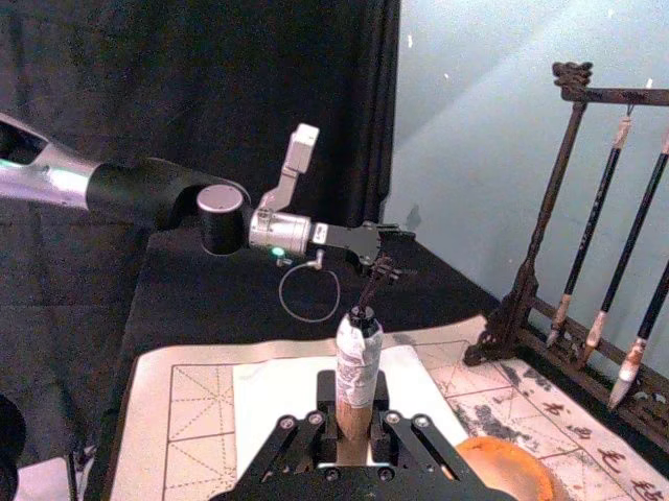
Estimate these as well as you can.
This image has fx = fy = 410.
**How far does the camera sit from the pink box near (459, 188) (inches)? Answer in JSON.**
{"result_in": null}

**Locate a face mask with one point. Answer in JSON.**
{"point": null}

